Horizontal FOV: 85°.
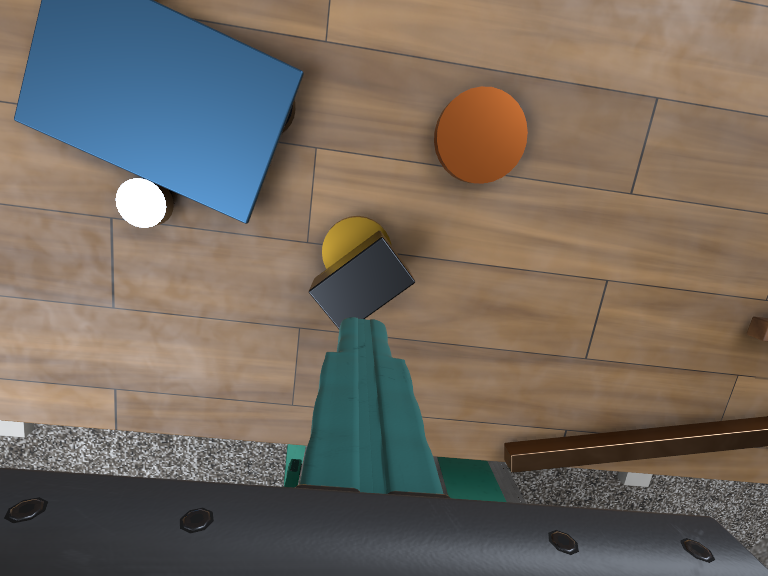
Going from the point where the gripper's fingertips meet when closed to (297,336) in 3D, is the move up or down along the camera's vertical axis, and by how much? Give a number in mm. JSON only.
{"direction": "down", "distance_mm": 24}

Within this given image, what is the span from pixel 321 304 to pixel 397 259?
0.076 metres

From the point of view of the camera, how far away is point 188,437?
1.322 m

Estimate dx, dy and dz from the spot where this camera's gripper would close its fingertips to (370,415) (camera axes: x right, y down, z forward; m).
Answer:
(0.008, 0.010, -0.087)

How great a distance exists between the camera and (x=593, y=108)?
1.299ft

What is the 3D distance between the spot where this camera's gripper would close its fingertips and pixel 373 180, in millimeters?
234

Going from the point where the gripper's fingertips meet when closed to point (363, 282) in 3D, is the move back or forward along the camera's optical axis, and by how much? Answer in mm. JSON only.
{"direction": "forward", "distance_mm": 152}

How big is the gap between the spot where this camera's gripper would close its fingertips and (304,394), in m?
0.273

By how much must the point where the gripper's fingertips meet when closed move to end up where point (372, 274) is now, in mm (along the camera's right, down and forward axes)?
(2, -38, 150)

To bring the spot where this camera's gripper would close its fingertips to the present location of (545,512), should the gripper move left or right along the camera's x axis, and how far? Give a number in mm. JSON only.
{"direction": "right", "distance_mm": 40}

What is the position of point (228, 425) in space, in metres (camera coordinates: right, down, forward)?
(-0.171, 0.151, 0.457)

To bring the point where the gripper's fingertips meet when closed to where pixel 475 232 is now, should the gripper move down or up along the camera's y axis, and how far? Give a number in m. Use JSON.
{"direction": "up", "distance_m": 0.082}

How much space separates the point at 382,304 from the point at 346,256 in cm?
5.9

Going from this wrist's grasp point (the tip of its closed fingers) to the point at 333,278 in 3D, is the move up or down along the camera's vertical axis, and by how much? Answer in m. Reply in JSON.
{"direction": "up", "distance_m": 0.035}

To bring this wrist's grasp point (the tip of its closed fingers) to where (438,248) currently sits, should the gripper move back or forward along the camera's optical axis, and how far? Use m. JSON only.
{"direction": "forward", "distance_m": 0.215}

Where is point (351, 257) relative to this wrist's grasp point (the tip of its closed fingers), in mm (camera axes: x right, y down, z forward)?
(-17, -53, 154)

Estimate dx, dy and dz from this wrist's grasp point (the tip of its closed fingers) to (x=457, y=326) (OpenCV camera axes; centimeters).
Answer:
(9.0, 1.5, 23.7)

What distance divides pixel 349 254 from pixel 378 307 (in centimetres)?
5.9

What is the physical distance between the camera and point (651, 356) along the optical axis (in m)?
0.466

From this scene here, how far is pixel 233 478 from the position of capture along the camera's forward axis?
136.9 cm
